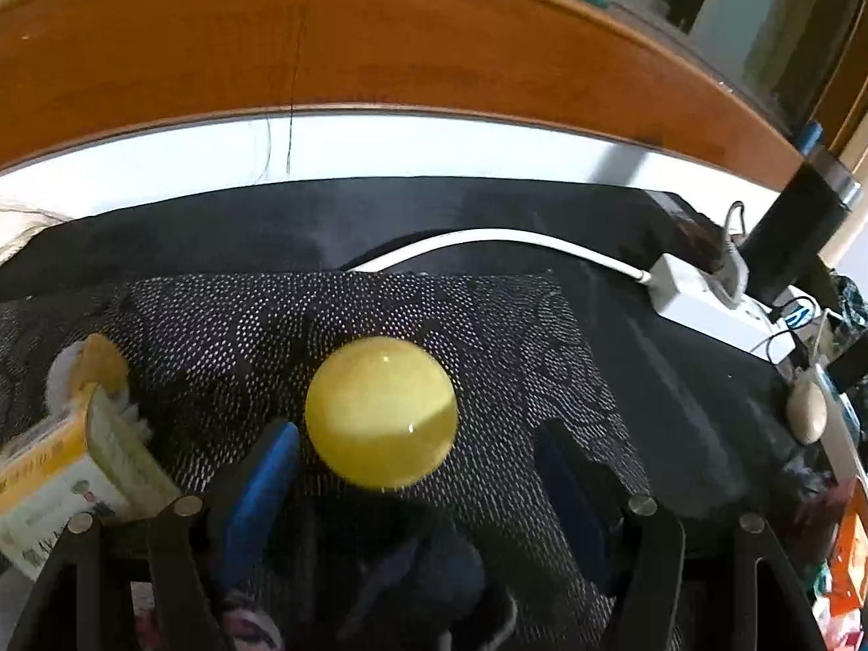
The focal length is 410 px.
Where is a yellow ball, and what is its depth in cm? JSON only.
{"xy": [379, 407], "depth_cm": 12.1}
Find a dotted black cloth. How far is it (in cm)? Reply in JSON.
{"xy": [225, 353], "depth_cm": 16.4}
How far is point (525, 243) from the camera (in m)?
0.268
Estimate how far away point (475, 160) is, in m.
0.305
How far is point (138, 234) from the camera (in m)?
0.198
